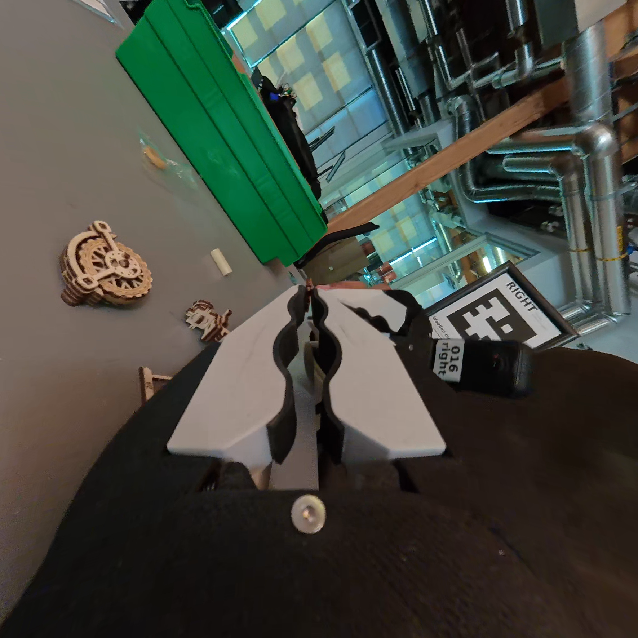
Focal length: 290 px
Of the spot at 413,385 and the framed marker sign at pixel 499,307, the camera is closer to the spot at 413,385.
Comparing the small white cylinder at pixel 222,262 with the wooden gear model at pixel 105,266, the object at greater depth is the small white cylinder.
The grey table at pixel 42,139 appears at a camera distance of 156mm.
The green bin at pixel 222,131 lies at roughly 322mm from the camera.
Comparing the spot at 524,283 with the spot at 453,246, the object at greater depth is the spot at 453,246.
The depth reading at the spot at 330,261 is 4514mm.
